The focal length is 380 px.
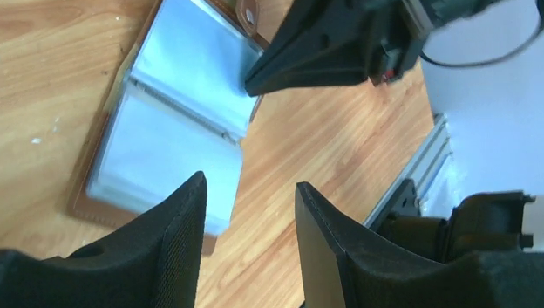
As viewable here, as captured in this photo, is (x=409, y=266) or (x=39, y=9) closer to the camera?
(x=409, y=266)

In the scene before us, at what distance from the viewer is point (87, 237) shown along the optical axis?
0.192m

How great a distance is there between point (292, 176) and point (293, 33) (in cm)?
14.2

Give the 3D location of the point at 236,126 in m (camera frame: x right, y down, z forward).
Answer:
(-0.025, -0.020, 0.261)

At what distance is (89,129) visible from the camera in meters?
0.194

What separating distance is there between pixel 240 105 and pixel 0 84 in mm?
141

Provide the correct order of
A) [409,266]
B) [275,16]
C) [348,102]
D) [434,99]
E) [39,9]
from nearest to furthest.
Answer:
[409,266], [39,9], [275,16], [348,102], [434,99]

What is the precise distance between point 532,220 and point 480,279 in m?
0.374

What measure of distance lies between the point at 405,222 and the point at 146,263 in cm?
40.3

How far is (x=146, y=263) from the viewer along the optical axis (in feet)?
0.228

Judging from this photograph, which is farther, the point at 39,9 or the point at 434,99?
the point at 434,99

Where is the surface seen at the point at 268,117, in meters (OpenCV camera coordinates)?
(-0.003, -0.030, 0.306)

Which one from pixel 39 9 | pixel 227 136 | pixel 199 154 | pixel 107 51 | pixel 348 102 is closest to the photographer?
pixel 39 9

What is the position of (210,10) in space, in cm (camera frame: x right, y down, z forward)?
(-3.9, -9.1, 23.4)

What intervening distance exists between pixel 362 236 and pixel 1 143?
0.163 m

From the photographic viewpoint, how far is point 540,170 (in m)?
0.626

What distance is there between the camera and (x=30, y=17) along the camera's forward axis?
0.174 metres

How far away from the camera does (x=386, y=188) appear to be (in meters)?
0.469

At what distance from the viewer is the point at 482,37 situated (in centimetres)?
57.8

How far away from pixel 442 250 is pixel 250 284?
0.716ft

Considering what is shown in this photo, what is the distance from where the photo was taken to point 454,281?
4.0 cm

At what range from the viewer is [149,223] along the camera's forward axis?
0.098 metres

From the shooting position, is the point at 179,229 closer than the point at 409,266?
No
